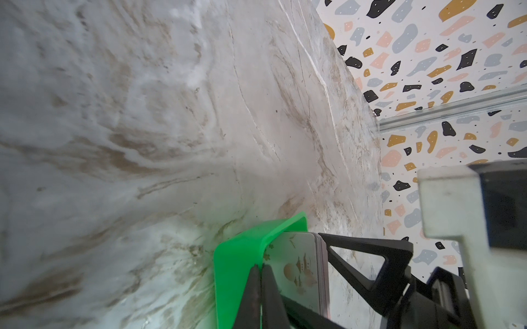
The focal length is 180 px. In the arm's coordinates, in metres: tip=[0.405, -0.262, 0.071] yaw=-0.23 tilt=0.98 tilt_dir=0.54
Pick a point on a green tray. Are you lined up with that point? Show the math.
Green tray: at (240, 252)
Spot straight below the gripper: (235, 271)
Gap right in the picture ~ -0.001 m
Gap up in the picture ~ 0.010 m
Picture right, in the arm's axes = (cos(yaw), sin(yaw)) = (cos(-0.23), sin(-0.23)) = (0.974, -0.228)
Picture up, in the arm's axes = (-sin(yaw), cos(yaw)) = (0.228, 0.974)
Move = gap right * picture right + gap up * picture up = -0.001 * (0.974, -0.228) + 0.010 * (0.228, 0.974) = (0.001, 0.010) m
New position = tip + move = (0.405, -0.262) + (0.001, 0.010) = (0.406, -0.252) m
Distance to move = sqrt(0.001**2 + 0.010**2) = 0.010 m
Lined up (within 0.02 m)? 0.010 < 0.02, so yes
